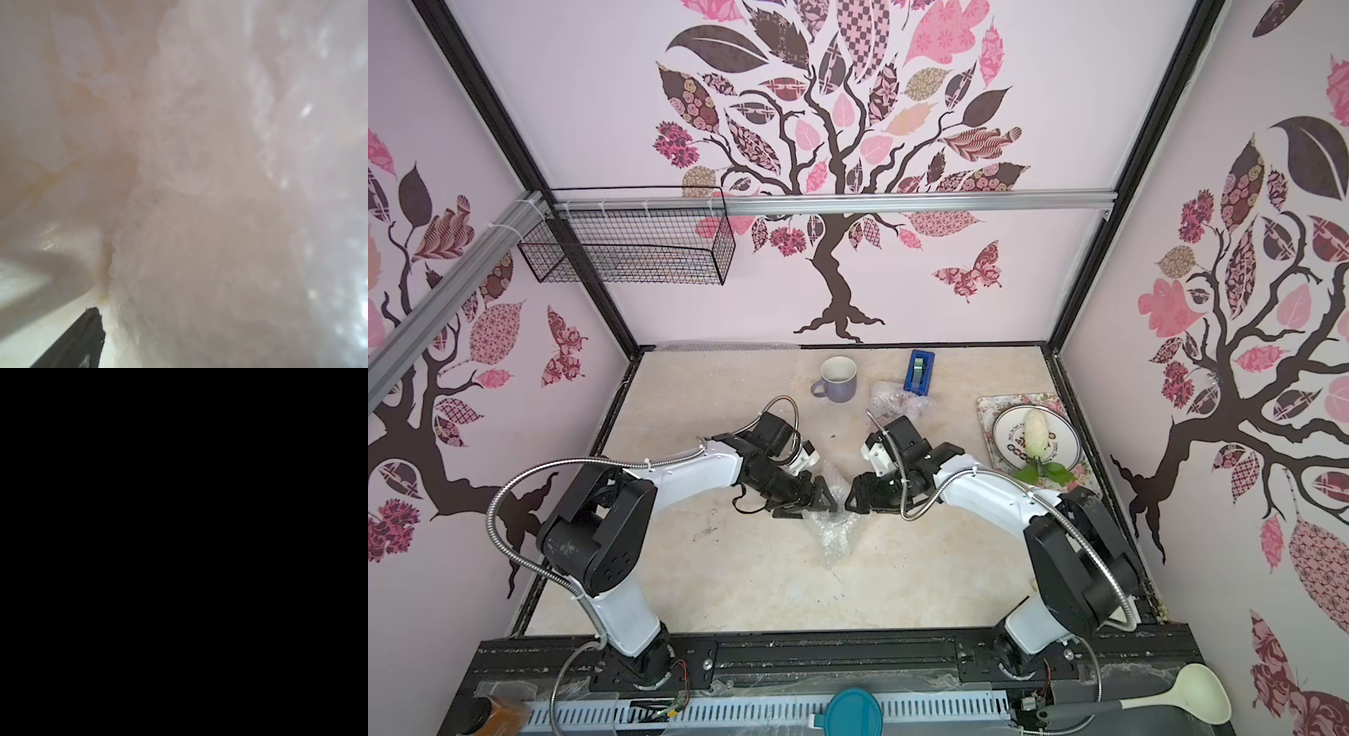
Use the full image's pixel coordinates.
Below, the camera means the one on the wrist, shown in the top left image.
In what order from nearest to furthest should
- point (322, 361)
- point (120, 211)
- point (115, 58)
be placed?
point (322, 361), point (115, 58), point (120, 211)

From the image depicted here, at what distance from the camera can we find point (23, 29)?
65mm

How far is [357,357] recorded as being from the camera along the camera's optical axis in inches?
2.43

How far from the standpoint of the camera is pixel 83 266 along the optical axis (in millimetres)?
99

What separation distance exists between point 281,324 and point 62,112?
85 millimetres

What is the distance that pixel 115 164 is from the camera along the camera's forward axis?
0.307 ft

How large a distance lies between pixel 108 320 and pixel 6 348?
0.040 metres

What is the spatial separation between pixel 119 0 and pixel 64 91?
0.031 metres

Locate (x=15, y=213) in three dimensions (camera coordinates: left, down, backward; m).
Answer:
(0.054, 0.009, -0.077)

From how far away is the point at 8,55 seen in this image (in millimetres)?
65

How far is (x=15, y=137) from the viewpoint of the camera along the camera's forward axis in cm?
7.1

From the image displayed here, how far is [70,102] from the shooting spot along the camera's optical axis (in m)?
0.077

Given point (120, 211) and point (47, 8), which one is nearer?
point (47, 8)

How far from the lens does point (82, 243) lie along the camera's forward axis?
95mm

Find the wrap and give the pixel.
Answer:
(252, 204)

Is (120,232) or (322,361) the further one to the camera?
(120,232)

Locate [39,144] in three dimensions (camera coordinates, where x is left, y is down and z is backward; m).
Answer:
(0.045, -0.011, -0.075)

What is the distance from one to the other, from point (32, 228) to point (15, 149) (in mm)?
26
